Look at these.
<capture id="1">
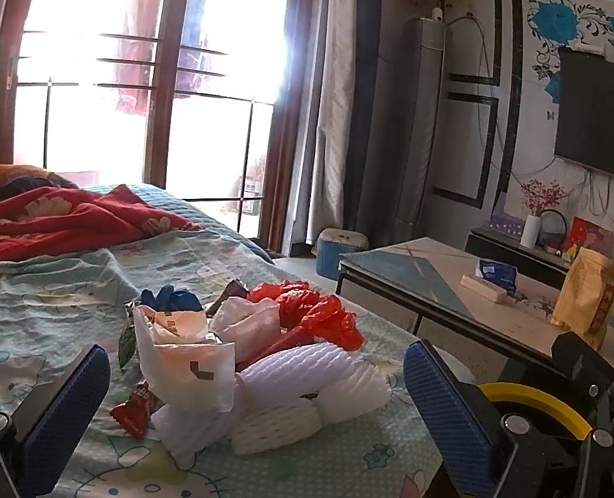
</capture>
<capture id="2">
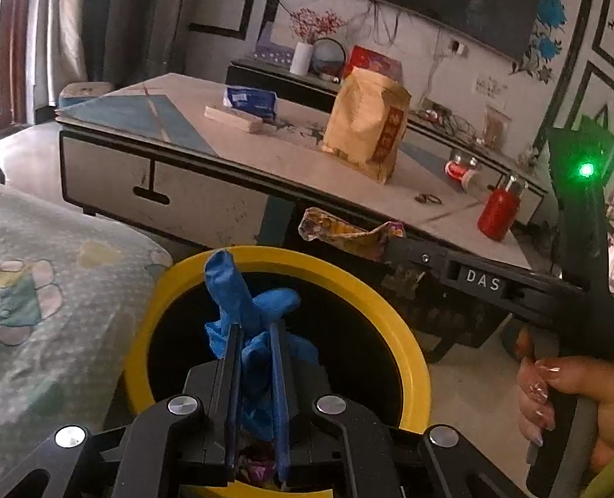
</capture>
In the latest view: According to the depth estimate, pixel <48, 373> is 0.15 m from the camera.
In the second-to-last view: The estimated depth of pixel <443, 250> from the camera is 1.50 m.
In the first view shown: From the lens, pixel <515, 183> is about 2.19 m away.
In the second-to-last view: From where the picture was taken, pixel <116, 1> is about 1.29 m away.
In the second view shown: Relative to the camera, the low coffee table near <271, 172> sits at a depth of 0.76 m.
